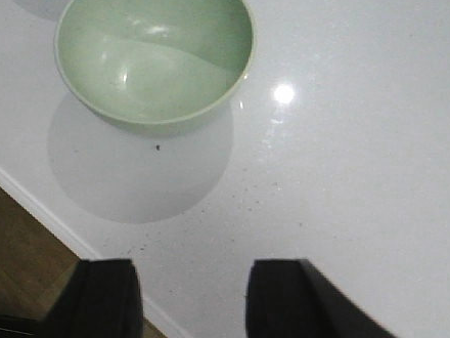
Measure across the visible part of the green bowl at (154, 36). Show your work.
Actual size ≈ 13.0 cm
Edge pixels: (55, 42), (252, 42)
Apparent size = 252 - 55 = 197 px
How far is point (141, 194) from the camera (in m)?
0.352
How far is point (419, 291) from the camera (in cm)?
32.0
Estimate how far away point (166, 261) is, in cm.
33.2
